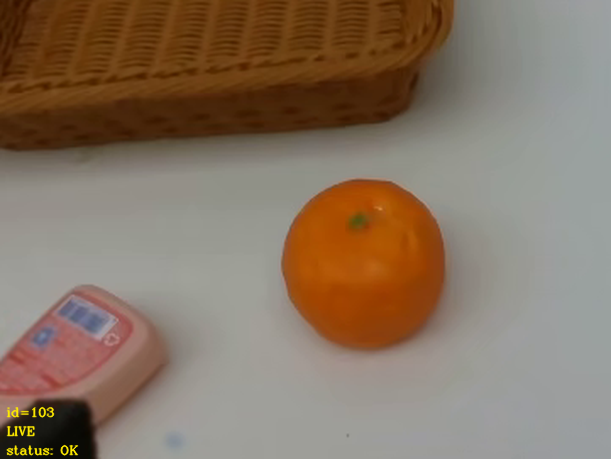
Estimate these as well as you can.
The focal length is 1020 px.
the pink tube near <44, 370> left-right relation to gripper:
Left.
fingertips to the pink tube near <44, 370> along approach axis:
26.3 cm.
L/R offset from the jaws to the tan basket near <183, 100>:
Left by 12.2 cm.
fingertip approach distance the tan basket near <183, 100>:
38.8 cm.
